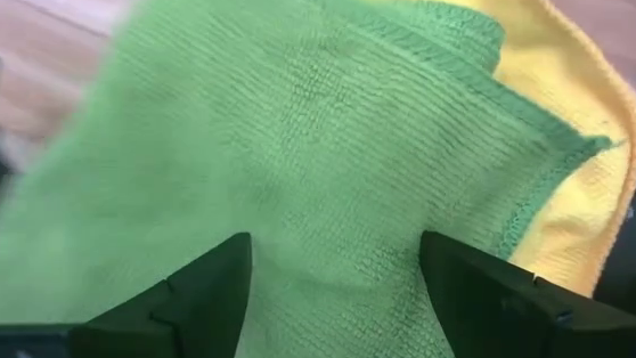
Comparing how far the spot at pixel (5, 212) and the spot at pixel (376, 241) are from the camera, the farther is the spot at pixel (5, 212).
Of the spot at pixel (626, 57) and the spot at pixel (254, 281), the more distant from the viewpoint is the spot at pixel (626, 57).
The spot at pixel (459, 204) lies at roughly 0.106 metres from the camera.
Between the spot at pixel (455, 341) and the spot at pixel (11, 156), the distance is 0.263 metres.
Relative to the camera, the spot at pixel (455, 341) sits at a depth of 0.089 metres.
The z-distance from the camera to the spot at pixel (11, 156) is 0.219 metres.
